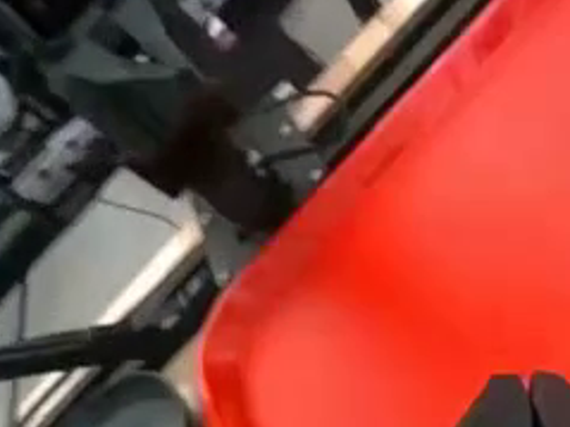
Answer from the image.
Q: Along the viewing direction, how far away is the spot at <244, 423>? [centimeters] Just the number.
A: 50.8
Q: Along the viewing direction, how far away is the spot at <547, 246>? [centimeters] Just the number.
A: 39.1
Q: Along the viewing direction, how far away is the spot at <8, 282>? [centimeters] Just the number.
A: 109.6
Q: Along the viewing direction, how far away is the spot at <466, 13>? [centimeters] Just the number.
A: 58.5
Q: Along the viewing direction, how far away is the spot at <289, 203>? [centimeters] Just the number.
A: 61.6
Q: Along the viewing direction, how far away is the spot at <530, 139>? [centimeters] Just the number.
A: 45.5
